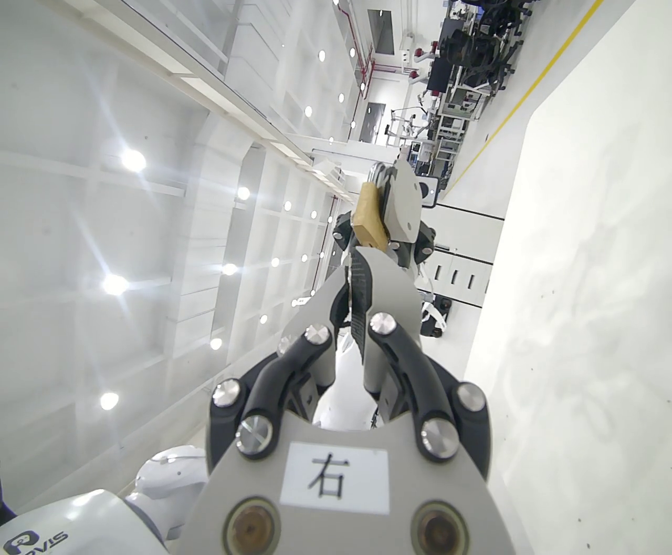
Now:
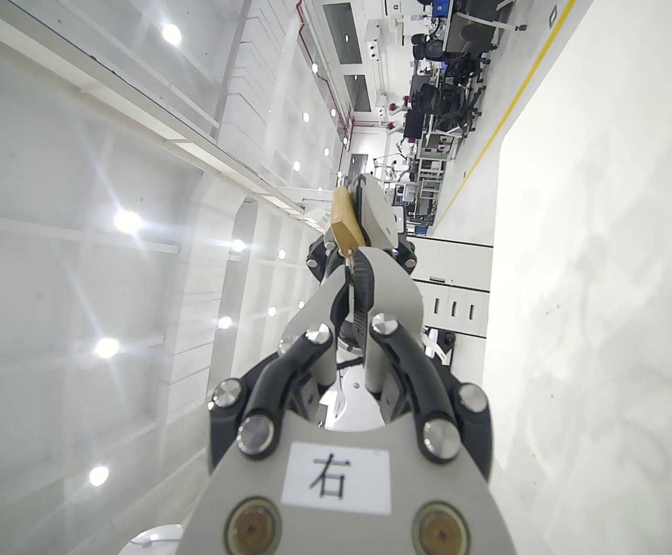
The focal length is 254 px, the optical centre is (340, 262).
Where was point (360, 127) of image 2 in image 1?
[381, 72]
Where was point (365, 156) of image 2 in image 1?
[383, 107]
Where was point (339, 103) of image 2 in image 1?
[360, 42]
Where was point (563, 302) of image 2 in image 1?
[560, 283]
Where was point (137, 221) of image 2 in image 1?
[142, 161]
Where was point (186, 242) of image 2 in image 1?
[191, 185]
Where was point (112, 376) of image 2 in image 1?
[122, 309]
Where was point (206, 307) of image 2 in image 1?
[211, 253]
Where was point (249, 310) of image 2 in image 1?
[253, 259]
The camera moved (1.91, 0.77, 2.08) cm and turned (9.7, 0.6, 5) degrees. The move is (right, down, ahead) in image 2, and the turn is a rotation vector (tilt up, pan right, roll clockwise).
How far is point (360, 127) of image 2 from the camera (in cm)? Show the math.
Match in image 1: (381, 72)
Lens distortion: small
Without the rotation = (381, 72) rotated by (-9.7, -0.6, -5) degrees = (361, 130)
Disparity in y = 130 − 127 = 3 px, too small to triangulate
Depth by eye ≈ 607.9 cm
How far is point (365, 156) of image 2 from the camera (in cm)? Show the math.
Match in image 1: (383, 107)
Lens distortion: small
Without the rotation = (383, 107) rotated by (-9.7, -0.6, -5) degrees = (366, 158)
Disparity in y = 158 − 156 = 2 px, too small to triangulate
Depth by eye ≈ 608.1 cm
